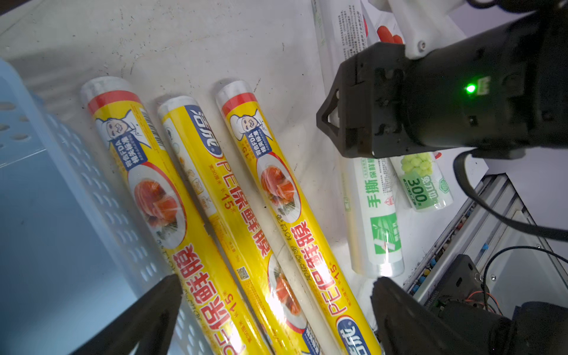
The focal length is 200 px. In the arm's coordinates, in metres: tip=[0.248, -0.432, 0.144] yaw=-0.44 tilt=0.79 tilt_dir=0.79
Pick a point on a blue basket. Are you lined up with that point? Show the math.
Blue basket: at (60, 202)
Where the gripper would land if it went straight down: (248, 262)
Gap right in the image ~ -0.157 m
Gap up in the image ~ 0.047 m
Image right, in the arm's axes = (cos(yaw), sin(yaw)) = (cos(-0.44), sin(-0.44)) = (0.905, -0.426)
Image up, in the arm's axes = (-sin(yaw), cos(yaw)) = (0.426, 0.905)
Move = gap right * image right + gap up * image up = -0.157 * (0.905, -0.426) + 0.047 * (0.426, 0.905) = (-0.122, 0.109) m
Target = tip + move = (0.248, -0.432) + (-0.122, 0.109) = (0.126, -0.323) m
Distance to move = sqrt((-0.122)**2 + 0.109**2) = 0.164 m
Lined up (within 0.02 m)? 0.164 >= 0.02, so no
